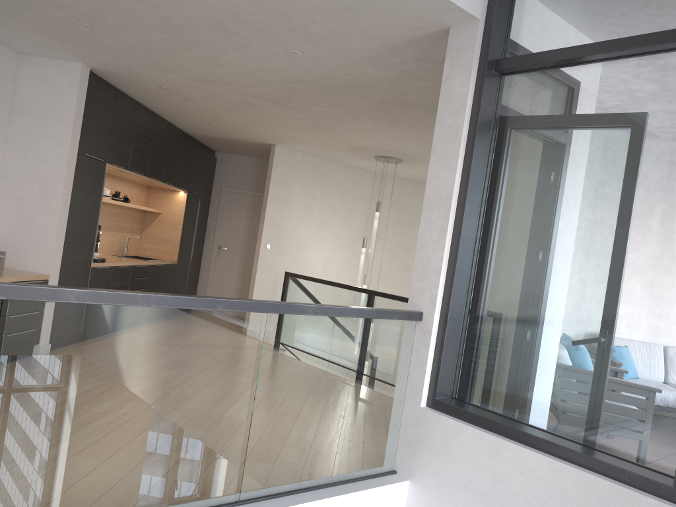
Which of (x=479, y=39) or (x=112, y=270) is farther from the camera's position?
(x=112, y=270)

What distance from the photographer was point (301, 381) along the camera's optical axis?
107 inches

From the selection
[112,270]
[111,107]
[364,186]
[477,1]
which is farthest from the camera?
[364,186]

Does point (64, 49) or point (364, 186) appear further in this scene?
point (364, 186)

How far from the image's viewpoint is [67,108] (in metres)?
5.32

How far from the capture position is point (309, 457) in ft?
9.18

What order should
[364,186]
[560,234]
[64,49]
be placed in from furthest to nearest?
[364,186]
[64,49]
[560,234]

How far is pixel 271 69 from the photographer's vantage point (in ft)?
15.2

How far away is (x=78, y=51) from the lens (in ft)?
16.3

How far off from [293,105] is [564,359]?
387 cm

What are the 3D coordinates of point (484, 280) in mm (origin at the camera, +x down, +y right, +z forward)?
(143, 785, 3129)

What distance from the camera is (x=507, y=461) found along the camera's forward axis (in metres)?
2.73

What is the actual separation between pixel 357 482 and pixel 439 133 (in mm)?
1921

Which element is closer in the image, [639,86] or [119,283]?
[639,86]

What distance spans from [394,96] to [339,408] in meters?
2.90

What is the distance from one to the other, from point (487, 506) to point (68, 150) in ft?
15.0

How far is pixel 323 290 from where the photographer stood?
682cm

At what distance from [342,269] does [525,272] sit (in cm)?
636

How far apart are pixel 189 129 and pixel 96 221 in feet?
8.07

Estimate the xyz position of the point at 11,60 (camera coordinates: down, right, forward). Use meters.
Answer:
(-1.73, -2.93, 5.26)

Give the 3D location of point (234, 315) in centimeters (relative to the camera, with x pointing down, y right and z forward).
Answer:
(26, -43, 244)

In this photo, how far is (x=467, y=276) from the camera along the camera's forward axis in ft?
10.5

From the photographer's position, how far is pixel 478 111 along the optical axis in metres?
3.13
